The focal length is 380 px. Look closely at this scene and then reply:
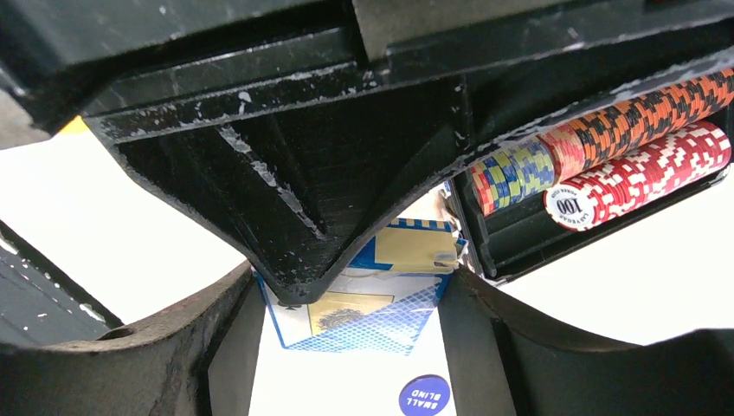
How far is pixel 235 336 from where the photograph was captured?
99 mm

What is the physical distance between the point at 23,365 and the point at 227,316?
54mm

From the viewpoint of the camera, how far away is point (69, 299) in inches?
9.55

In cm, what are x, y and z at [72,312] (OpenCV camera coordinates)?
(-19.6, 6.8, 24.5)

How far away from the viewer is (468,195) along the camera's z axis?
232 mm

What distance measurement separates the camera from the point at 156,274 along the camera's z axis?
0.249m

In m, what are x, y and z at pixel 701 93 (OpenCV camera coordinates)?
(0.209, -0.073, 0.232)

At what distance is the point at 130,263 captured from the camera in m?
0.244

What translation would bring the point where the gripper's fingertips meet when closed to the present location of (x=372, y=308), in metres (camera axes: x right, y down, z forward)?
(0.006, 0.015, -0.013)

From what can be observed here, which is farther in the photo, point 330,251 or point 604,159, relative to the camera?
point 604,159

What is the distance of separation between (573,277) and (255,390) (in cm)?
28.2

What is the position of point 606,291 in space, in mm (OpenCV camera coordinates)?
(217, 74, 336)

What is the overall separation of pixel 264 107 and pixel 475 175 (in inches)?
7.60

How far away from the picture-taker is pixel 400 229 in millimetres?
124

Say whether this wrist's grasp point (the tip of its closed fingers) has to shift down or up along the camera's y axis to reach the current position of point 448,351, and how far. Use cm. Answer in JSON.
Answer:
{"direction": "down", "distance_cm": 2.7}

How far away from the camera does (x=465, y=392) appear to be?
10.7 centimetres

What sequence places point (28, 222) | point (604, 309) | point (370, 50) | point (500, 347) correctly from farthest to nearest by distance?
point (604, 309) > point (28, 222) > point (500, 347) > point (370, 50)

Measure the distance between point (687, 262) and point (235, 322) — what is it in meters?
0.414

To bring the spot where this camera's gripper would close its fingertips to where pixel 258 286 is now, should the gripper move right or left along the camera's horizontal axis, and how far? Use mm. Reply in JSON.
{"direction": "left", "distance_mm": 32}

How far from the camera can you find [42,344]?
0.815 ft

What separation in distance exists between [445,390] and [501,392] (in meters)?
0.284

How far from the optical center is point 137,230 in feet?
0.781

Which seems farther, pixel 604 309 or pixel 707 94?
pixel 604 309

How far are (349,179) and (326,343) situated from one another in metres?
0.107

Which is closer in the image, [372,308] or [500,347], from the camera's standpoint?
[500,347]

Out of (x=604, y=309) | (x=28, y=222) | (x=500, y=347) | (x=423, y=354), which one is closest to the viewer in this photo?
(x=500, y=347)

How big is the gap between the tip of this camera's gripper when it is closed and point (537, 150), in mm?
144
